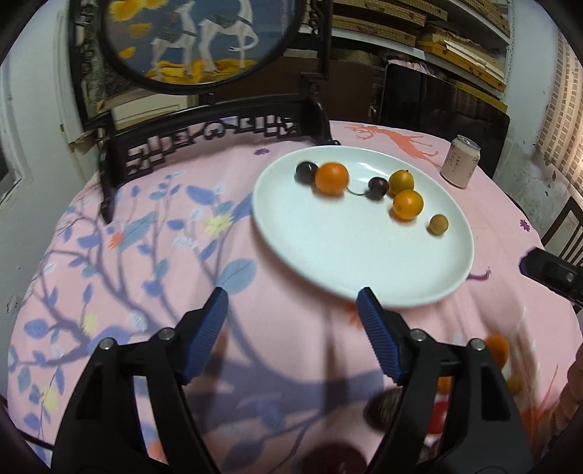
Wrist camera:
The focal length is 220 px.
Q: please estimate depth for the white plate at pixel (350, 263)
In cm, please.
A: 20.3
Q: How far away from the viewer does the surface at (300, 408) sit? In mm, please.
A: 118
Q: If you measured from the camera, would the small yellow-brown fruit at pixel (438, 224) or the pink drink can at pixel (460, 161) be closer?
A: small yellow-brown fruit
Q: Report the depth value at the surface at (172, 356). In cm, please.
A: 6.3
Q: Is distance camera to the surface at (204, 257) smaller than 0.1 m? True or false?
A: False
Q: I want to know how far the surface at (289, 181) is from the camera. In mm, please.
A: 271
